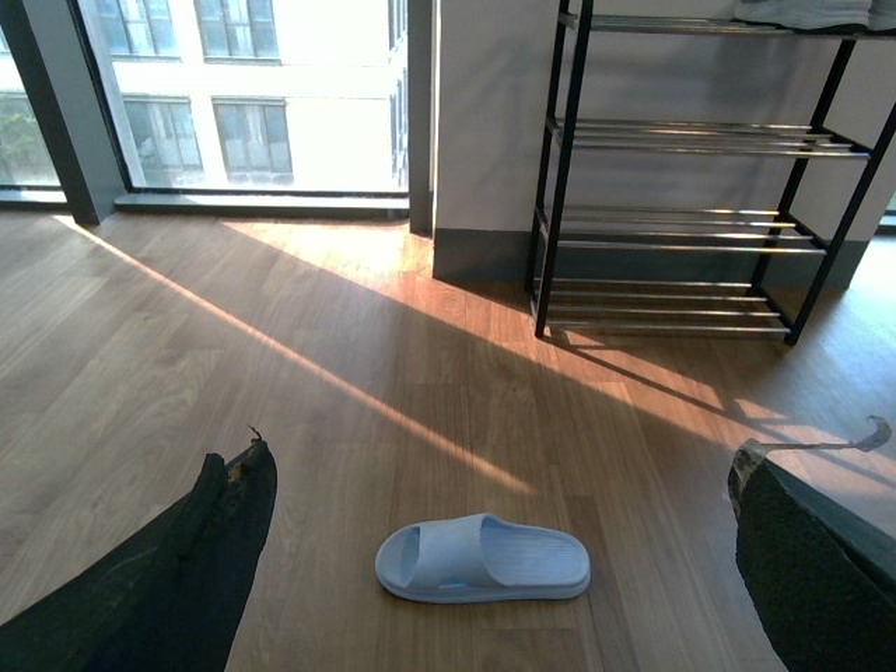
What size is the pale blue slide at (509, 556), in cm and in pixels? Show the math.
Actual span ≈ 24.1 cm
Edge pixels: (375, 562), (586, 553)
Span in the image = √((586 − 375)² + (562 − 553)²) = 211 px
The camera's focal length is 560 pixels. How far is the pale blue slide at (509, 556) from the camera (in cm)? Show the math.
Distance = focal length × actual span ÷ span in the image = 560 × 24.1 ÷ 211 = 64.0 cm
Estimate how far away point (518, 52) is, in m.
1.000
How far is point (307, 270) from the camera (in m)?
1.278
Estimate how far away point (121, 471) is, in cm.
75.3
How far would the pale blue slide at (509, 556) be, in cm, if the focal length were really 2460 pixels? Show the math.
Distance = focal length × actual span ÷ span in the image = 2460 × 24.1 ÷ 211 = 281.0 cm
